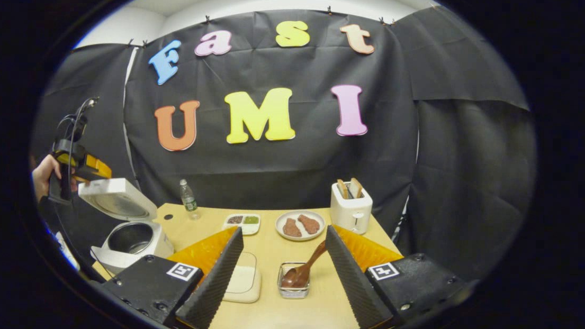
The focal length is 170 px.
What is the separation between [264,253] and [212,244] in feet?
1.64

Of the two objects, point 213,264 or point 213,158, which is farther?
point 213,158

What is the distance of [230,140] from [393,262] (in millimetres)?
902

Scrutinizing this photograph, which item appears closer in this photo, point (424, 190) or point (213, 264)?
point (213, 264)

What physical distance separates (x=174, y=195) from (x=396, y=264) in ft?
3.74

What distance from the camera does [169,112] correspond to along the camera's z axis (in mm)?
755

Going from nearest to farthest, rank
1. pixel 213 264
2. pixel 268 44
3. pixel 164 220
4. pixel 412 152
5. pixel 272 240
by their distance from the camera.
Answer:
1. pixel 213 264
2. pixel 272 240
3. pixel 164 220
4. pixel 268 44
5. pixel 412 152

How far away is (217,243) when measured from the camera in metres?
0.11

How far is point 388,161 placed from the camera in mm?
897

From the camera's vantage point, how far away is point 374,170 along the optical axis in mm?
909

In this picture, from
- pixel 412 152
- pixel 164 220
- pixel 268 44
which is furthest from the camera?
pixel 412 152

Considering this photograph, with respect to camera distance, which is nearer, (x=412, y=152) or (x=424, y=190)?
(x=424, y=190)

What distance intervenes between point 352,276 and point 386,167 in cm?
98.6

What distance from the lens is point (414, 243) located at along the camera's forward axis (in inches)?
30.40

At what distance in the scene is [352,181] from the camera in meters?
0.68

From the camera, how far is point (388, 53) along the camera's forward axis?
0.76 metres

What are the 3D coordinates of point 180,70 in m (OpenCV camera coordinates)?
(-0.669, -0.655, 0.705)

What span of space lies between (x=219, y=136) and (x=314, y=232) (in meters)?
0.71

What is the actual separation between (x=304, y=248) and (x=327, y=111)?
2.410 ft

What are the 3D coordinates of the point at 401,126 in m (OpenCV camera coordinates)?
(0.660, -0.259, 0.851)

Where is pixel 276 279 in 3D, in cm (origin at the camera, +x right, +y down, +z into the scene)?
(-4.2, 38.1, 38.8)

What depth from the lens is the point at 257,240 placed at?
581mm

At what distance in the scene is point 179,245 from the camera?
493mm
